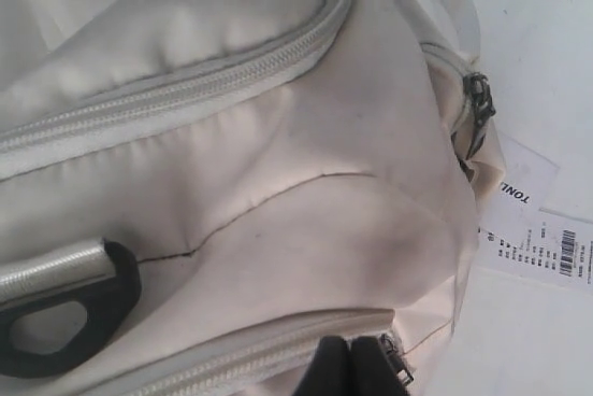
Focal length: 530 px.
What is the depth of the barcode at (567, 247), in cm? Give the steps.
True span: about 2.9 cm
Endpoints: (565, 274), (569, 231)
Span in pixels = sqrt((569 - 565)^2 + (274 - 231)^2) = 43 px
Depth = focal length * true span / span in pixels = 530 * 2.9 / 43 = 35.7 cm
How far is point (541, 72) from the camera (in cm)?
38.1
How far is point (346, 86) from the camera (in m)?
0.153
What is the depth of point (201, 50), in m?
0.145
